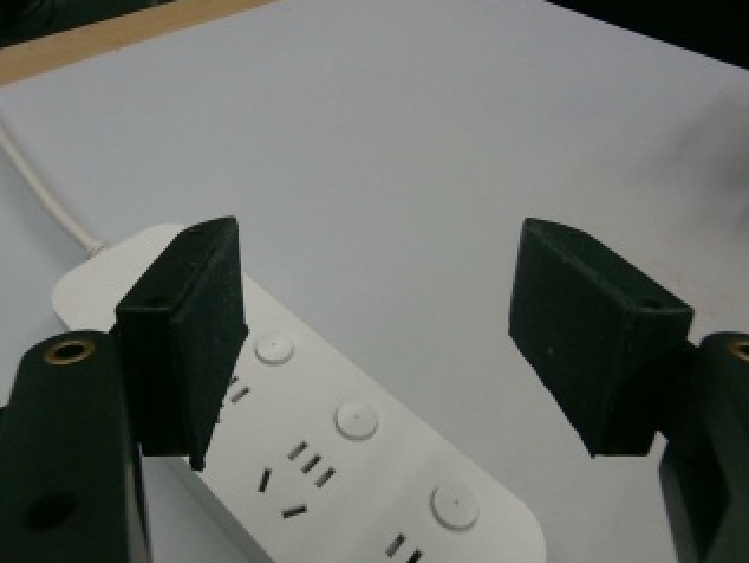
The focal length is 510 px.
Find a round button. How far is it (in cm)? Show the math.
Pixel: (454, 505)
Endpoints: (433, 506), (478, 506)
Span in the image = 478 - 433 = 45 px
Real span ≈ 1.4 cm
Distance from the camera = focal length * real span / span in the image = 510 * 1.4 / 45 = 15.9 cm
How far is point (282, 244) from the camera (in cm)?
28.0
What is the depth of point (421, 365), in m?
0.235
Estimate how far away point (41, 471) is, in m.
0.054
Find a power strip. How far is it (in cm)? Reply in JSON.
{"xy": [334, 483], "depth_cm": 16.6}
